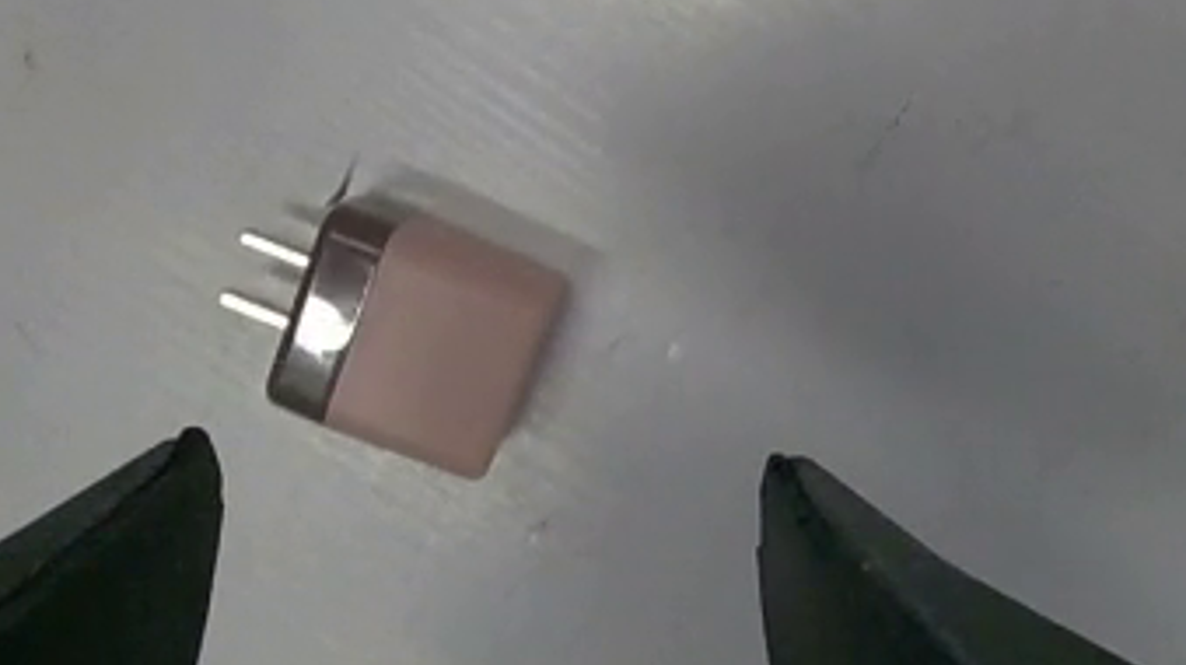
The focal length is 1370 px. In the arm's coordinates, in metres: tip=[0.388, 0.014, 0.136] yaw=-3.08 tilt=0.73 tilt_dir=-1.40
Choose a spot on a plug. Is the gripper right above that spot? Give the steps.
Plug: at (418, 327)
Spot straight below the gripper: (581, 310)
Error right in the image: about -0.028 m
Error up in the image: about 0.000 m
Image right, in the arm's axes = (cos(yaw), sin(yaw)) = (cos(-3.08), sin(-3.08)) = (-0.998, -0.062)
Image up, in the arm's axes = (-sin(yaw), cos(yaw)) = (0.062, -0.998)
Move = error right * image right + error up * image up = -0.028 * (-0.998, -0.062) + 0.000 * (0.062, -0.998) = (0.028, 0.002) m
Target = tip + move = (0.388, 0.014) + (0.028, 0.002) = (0.416, 0.016) m
Length of the move = sqrt(0.028^2 + 0.002^2) = 0.028 m
Lined up (within 0.02 m)? 0.028 >= 0.02, so no
